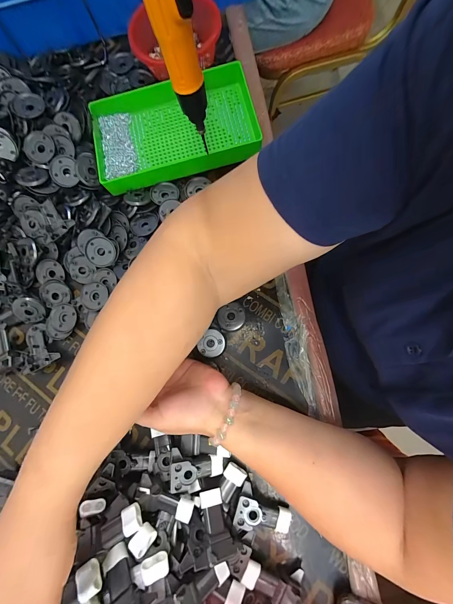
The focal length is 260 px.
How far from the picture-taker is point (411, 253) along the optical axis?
19.6 centimetres

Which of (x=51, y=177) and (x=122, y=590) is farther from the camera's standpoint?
(x=51, y=177)

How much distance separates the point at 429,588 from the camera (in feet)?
0.704

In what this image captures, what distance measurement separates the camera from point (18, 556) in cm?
17.0

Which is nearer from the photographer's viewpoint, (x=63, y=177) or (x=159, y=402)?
(x=159, y=402)

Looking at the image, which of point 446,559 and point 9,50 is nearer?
point 446,559

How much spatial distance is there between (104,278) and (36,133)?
22.5cm

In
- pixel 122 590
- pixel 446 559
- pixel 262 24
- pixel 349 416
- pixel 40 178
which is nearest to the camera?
pixel 446 559

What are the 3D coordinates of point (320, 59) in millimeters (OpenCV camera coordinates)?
(287, -724, 831)

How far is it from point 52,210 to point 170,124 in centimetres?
22.5

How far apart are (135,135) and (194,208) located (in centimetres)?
30.4

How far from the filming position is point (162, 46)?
0.814 ft

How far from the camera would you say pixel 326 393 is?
32.6cm

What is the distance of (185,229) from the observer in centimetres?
22.9

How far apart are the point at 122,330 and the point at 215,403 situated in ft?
0.400

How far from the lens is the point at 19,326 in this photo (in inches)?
15.90

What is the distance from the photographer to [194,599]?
0.798 ft

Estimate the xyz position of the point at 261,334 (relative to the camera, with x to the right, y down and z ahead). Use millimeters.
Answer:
(50, 47, 363)

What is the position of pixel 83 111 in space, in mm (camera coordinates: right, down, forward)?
(-213, -282, 416)

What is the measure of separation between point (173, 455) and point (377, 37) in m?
1.210

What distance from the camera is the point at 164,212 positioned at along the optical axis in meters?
0.402

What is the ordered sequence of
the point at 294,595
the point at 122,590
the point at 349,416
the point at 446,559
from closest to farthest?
the point at 446,559 → the point at 122,590 → the point at 294,595 → the point at 349,416

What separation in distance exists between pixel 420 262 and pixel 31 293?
49.7cm
